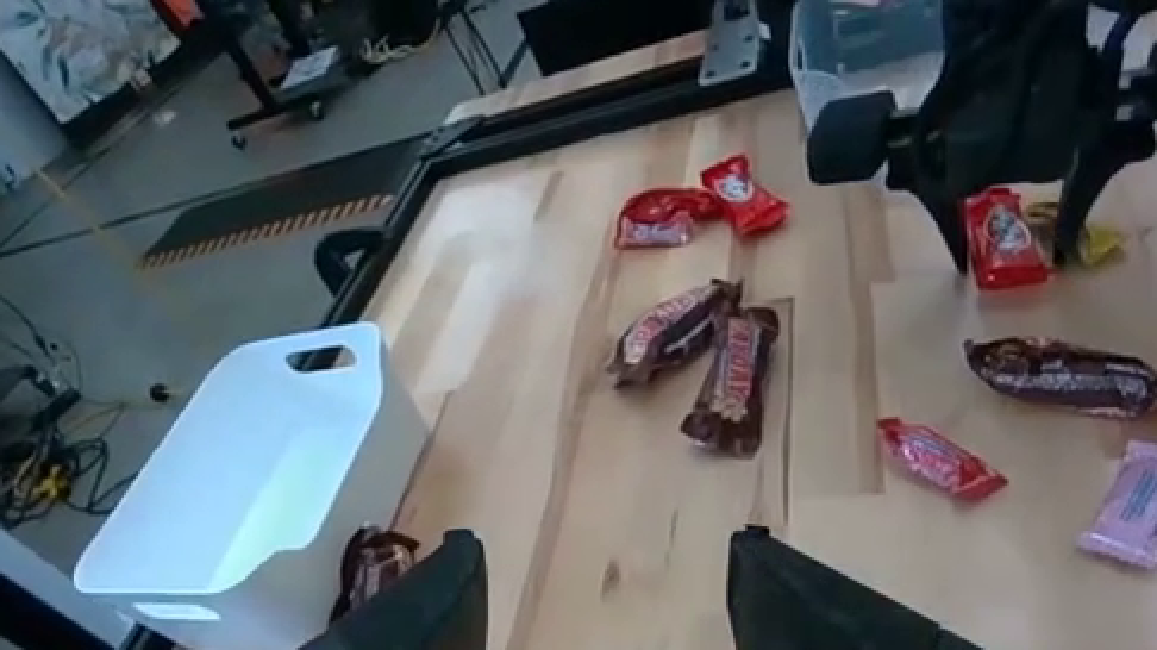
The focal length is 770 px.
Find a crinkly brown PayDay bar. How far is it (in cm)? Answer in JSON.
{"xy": [667, 336], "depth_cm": 45.4}
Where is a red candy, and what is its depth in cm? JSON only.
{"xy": [939, 460], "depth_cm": 34.3}
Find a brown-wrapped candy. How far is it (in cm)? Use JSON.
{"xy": [1065, 375], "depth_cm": 33.6}
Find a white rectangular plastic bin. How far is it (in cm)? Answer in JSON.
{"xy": [277, 470], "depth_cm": 54.5}
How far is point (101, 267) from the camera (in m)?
3.94
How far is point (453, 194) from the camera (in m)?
0.76
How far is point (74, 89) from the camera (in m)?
5.57
